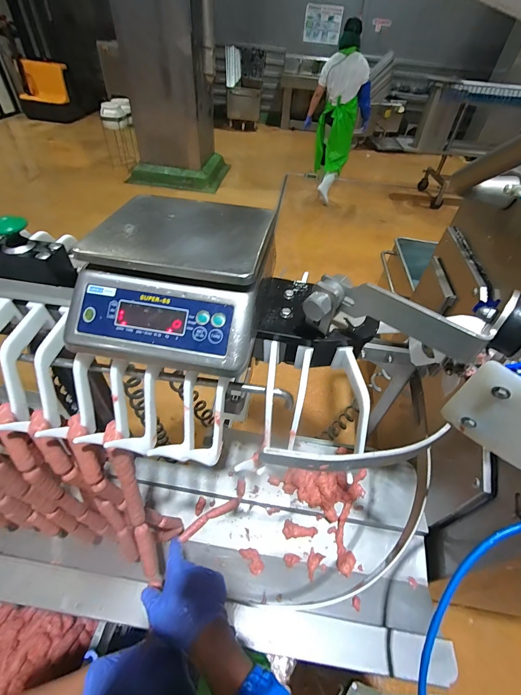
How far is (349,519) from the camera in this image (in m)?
0.860

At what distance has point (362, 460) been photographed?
37.8cm

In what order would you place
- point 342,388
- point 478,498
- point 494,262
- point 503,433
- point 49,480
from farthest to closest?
point 342,388
point 494,262
point 478,498
point 49,480
point 503,433

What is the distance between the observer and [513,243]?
0.692 metres

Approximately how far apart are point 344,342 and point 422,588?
0.768 metres

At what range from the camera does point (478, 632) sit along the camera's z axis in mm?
1229

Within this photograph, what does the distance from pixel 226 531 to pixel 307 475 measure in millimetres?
258

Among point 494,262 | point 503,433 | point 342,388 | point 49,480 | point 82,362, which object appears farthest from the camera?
point 342,388

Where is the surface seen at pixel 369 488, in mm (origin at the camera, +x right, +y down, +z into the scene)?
(313, 395, 910)

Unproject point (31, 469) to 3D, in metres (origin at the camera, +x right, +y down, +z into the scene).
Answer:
(-0.333, 0.175, 0.476)

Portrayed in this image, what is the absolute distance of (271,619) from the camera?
72.0 cm

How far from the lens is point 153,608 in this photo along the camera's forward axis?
438mm

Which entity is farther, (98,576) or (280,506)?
(280,506)

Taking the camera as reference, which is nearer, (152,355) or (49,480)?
(152,355)

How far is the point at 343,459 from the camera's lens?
37.4 cm

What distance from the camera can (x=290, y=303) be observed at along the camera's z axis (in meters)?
0.495

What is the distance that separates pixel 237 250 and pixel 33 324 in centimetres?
32.4

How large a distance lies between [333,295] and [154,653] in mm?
507

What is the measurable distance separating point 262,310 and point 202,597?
15.59 inches

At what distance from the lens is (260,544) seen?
0.838 metres

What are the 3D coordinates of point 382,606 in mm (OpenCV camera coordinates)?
(291, 608, 768)

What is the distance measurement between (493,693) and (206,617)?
4.681 feet
